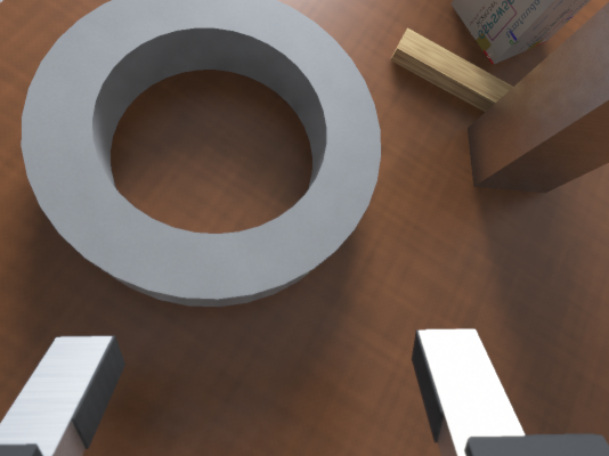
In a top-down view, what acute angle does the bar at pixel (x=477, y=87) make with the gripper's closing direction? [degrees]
27
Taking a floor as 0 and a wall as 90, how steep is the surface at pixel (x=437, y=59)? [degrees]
0
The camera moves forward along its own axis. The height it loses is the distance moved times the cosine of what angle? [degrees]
19
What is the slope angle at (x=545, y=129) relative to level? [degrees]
90
